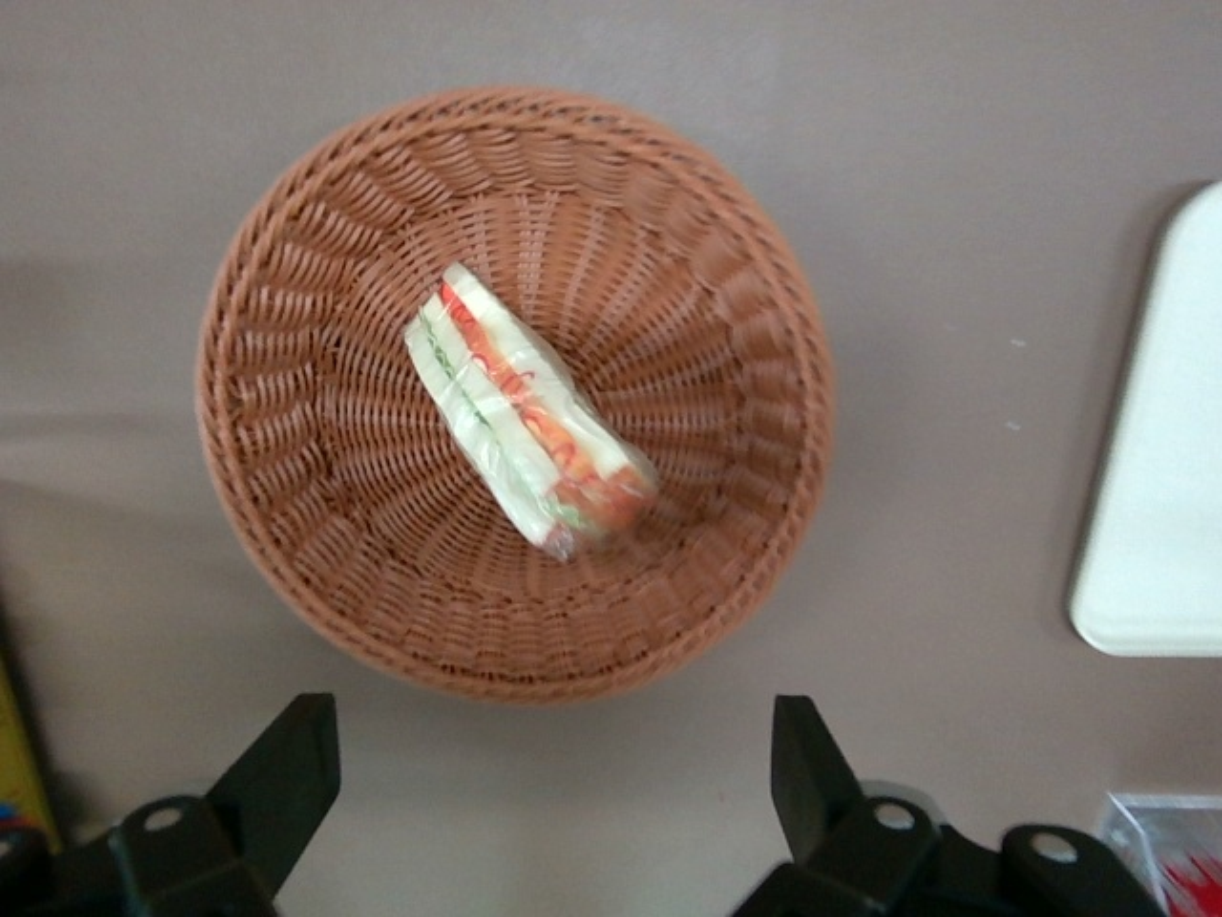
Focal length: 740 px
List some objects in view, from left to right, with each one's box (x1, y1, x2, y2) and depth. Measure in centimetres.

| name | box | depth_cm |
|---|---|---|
| brown wicker basket | [199, 88, 832, 703] | 36.7 |
| wrapped sandwich | [405, 264, 657, 560] | 27.3 |
| white plastic tray | [1071, 183, 1222, 655] | 42.8 |
| clear plastic container | [1100, 795, 1222, 917] | 47.0 |

